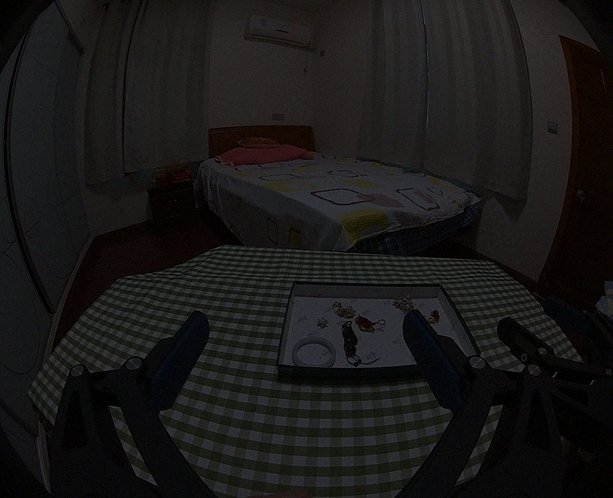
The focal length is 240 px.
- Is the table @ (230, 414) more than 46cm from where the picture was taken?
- Nope.
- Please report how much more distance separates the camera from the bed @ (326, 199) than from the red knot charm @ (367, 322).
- 49cm.
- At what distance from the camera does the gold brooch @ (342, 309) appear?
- 46cm.
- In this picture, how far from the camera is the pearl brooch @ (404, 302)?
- 46cm.
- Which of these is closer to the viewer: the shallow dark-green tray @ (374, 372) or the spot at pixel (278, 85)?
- The shallow dark-green tray @ (374, 372).
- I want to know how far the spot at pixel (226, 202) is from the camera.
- 158cm.
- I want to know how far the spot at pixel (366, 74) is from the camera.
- 184cm.
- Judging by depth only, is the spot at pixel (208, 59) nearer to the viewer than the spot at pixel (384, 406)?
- Nope.
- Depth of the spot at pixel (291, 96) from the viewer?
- 260cm.
